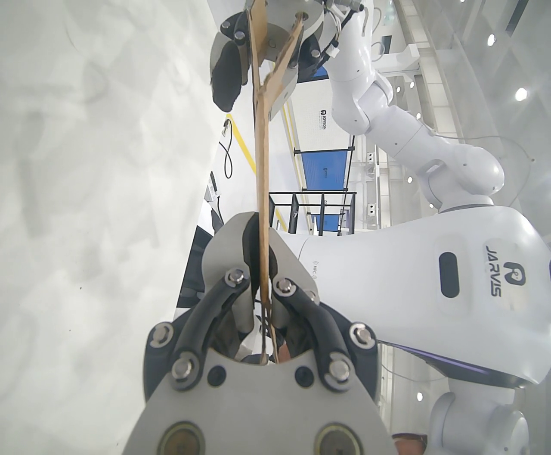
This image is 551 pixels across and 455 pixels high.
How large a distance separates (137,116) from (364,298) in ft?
1.531

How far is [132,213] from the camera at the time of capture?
0.278 m

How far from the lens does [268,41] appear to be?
163 mm

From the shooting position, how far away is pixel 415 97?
444.8 centimetres

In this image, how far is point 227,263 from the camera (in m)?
0.100

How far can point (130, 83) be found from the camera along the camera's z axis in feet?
0.847

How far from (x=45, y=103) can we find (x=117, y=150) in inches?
3.25

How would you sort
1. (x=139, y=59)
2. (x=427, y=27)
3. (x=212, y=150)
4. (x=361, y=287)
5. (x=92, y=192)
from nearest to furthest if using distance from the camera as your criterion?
(x=92, y=192) → (x=139, y=59) → (x=361, y=287) → (x=212, y=150) → (x=427, y=27)

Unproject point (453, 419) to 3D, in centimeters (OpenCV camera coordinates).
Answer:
(29.1, 28.7, 27.4)

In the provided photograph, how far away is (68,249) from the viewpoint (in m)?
0.203

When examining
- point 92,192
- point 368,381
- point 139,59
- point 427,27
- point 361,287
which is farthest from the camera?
point 427,27

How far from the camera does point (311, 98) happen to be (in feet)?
10.485

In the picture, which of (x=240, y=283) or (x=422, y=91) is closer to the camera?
(x=240, y=283)

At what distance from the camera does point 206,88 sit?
0.429 meters

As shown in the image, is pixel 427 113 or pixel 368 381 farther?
pixel 427 113

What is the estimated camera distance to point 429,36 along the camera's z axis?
3928mm

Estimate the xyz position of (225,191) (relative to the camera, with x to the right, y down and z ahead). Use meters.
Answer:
(-0.315, -0.333, 1.735)

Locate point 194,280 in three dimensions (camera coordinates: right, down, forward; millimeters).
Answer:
(-268, 194, 805)

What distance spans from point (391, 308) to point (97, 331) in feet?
1.402

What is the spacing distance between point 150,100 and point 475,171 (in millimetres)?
585

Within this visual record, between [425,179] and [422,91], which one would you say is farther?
[422,91]

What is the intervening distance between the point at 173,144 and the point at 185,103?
0.290 feet

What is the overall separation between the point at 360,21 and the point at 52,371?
1.689 ft
